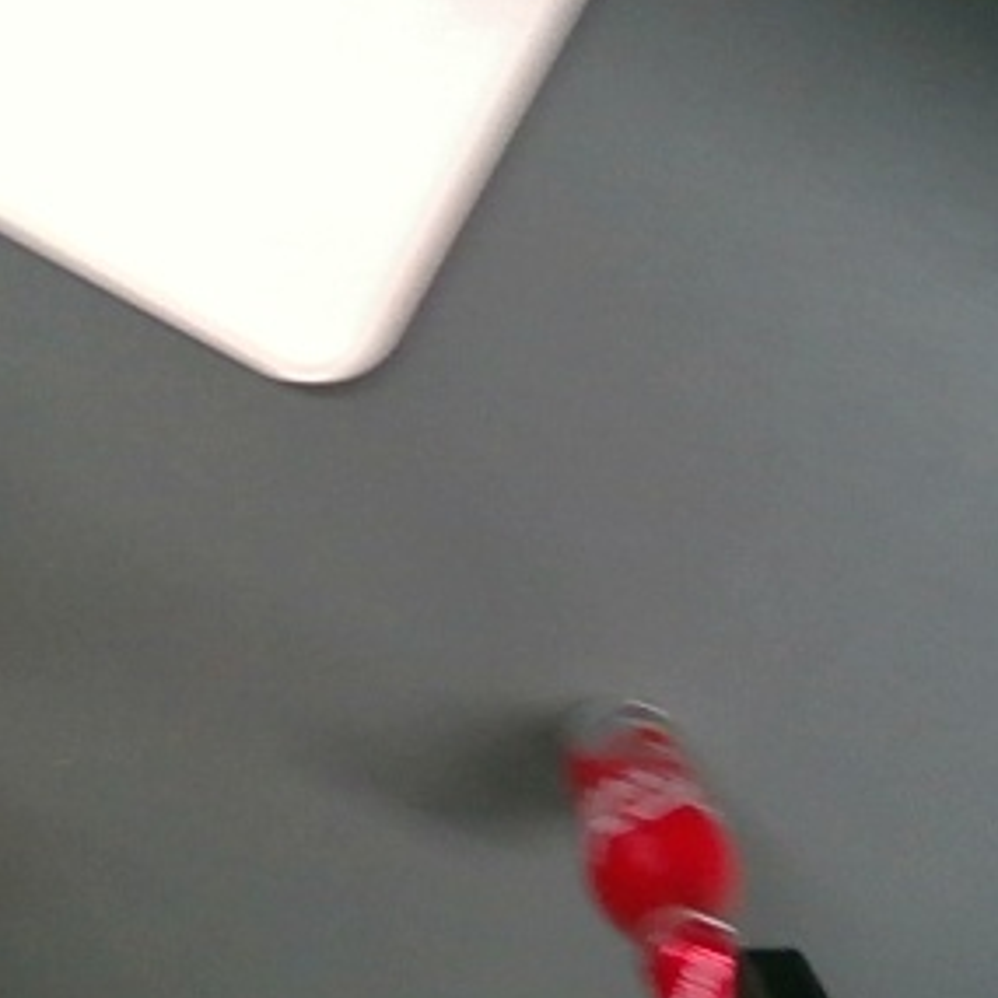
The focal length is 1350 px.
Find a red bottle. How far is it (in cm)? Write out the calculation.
Position in the image: (656, 845)
Edge pixels: (589, 882), (728, 847)
Apparent span = sqrt((728 - 589)**2 + (882 - 847)**2) = 143 px
True span ~ 4.9 cm
Depth = focal length * true span / apparent span = 1350 * 4.9 / 143 = 46.3 cm
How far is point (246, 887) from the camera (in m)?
0.60
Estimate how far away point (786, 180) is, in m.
0.54
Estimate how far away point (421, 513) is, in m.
0.57
